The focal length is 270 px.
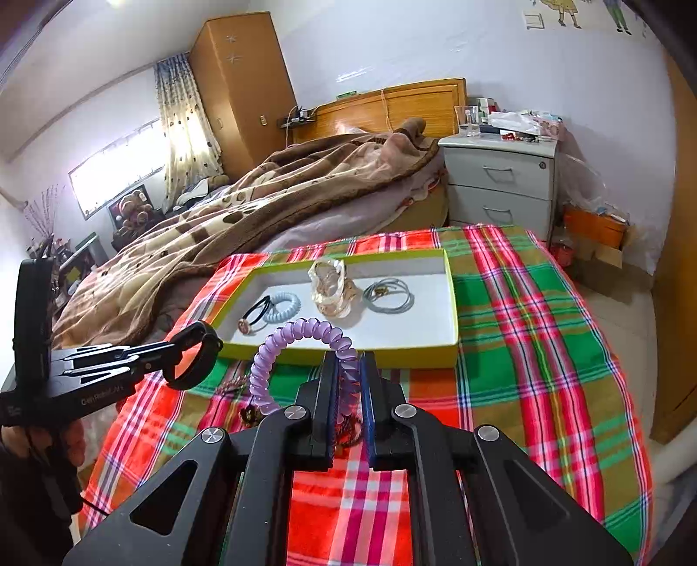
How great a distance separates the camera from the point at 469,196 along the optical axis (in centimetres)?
81.0

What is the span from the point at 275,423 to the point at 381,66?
175.3 cm

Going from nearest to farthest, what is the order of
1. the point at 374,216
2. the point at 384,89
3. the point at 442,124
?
the point at 374,216
the point at 442,124
the point at 384,89

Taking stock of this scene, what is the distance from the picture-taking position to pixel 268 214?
65.0 centimetres

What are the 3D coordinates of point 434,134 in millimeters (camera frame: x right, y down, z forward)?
(427, -767, 1086)

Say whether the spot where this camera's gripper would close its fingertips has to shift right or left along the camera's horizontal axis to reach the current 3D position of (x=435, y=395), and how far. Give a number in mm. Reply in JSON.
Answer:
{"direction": "right", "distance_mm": 73}

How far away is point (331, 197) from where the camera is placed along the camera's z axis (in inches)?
26.72

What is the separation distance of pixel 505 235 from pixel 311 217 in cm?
46.0

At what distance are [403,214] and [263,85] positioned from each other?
5.865 ft

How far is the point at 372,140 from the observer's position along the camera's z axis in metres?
1.046

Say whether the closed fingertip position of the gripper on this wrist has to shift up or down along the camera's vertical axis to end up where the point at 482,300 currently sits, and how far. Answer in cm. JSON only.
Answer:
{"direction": "up", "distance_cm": 2.8}

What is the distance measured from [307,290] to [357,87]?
163.9cm

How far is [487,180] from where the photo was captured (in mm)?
731

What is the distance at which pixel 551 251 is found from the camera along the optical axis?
758 mm

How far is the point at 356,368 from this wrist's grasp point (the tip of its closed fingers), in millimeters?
11

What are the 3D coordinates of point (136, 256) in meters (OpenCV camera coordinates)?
(-1.056, -0.183, 1.036)

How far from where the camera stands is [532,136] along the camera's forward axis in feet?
2.028

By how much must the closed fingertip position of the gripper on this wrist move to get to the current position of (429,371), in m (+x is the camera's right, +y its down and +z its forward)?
(0.073, 0.033, 0.094)

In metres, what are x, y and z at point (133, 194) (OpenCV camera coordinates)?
(-1.870, -0.859, 1.683)

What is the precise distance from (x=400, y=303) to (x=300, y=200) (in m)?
0.500

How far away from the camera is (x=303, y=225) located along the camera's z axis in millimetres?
643

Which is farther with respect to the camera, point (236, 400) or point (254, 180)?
point (254, 180)

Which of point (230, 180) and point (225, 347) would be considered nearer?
point (225, 347)

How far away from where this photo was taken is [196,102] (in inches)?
69.90

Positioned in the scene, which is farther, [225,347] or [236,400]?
[225,347]

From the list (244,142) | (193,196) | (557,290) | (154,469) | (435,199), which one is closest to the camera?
(154,469)

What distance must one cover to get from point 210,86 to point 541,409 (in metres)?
2.702
